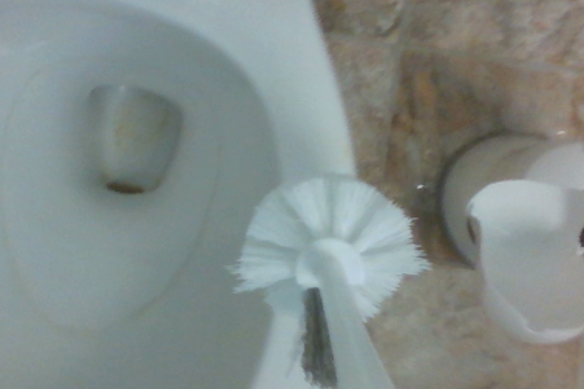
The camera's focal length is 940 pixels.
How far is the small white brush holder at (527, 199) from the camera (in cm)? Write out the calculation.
True size ≈ 14.1 cm
Opposite edges: (490, 313), (562, 141)
Apparent size = √((562 − 490)² + (313 − 141)²) = 186 px
Distance from the camera = focal length × true size / apparent size = 940 × 14.1 / 186 = 71.3 cm
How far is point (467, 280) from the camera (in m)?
0.86
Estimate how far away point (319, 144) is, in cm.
51.1
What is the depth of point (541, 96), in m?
0.86
